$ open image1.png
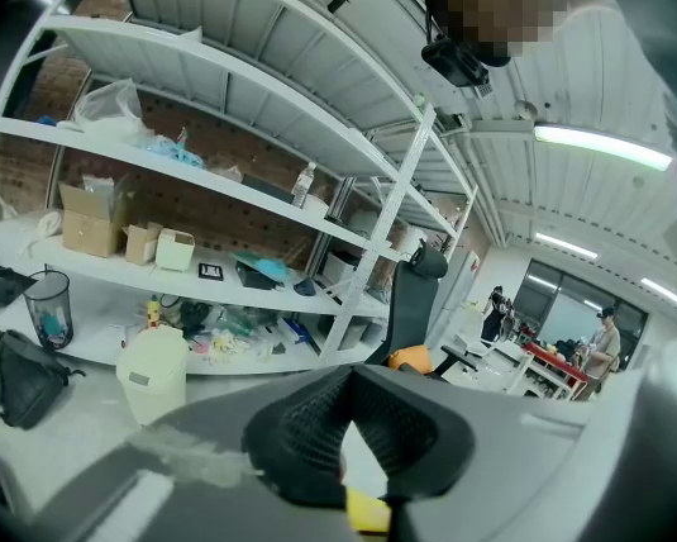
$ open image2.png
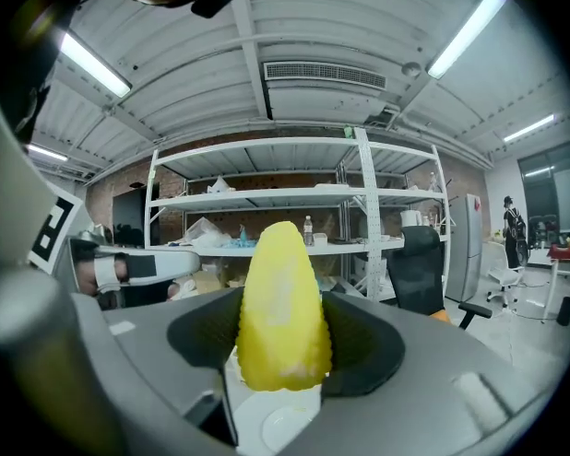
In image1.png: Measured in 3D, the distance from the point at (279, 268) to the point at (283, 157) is 80.7 cm.
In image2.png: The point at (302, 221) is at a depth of 153.9 cm.
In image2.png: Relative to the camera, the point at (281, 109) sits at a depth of 126.7 cm.
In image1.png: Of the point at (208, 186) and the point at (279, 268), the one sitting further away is the point at (279, 268).
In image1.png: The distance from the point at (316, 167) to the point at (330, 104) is 47.0 cm.
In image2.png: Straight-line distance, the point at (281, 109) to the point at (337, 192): 121.8 cm.
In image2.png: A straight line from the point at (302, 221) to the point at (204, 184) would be 129.0 cm long.
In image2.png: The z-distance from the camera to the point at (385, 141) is 152.4 cm.
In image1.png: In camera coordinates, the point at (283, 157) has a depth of 116.2 cm.
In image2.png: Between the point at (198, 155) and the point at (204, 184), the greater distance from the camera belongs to the point at (204, 184).
